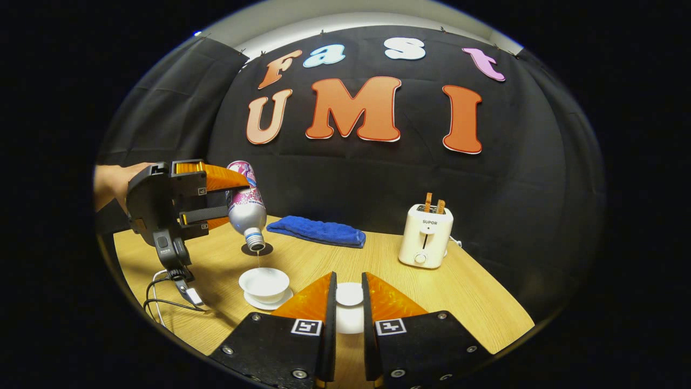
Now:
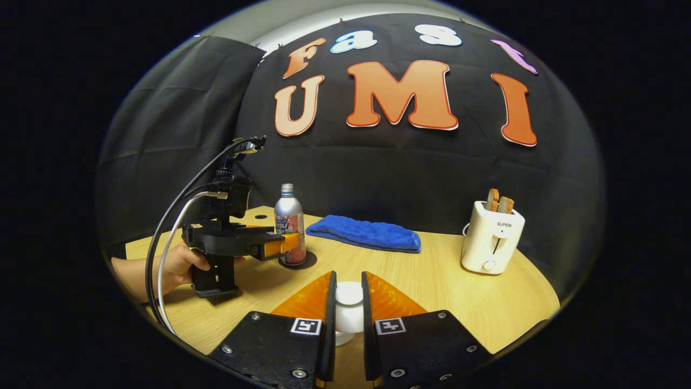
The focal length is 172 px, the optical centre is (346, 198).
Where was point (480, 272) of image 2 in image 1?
[415, 265]
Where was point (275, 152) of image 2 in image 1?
[245, 158]
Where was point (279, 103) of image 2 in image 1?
[252, 113]
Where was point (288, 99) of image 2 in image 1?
[260, 110]
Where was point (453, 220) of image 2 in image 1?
[395, 221]
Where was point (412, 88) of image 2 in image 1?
[364, 104]
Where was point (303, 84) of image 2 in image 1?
[274, 96]
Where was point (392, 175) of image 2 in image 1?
[341, 181]
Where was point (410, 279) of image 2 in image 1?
[347, 267]
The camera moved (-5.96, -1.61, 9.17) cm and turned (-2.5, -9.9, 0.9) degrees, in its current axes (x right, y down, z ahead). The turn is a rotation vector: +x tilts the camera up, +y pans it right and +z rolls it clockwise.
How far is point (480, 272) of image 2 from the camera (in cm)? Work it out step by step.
Same point in image 1: (415, 265)
Lens distortion: too large to triangulate
Depth ≈ 26.4 cm
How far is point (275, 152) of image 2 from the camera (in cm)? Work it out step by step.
Same point in image 1: (245, 158)
Lens distortion: too large to triangulate
Depth ≈ 75.4 cm
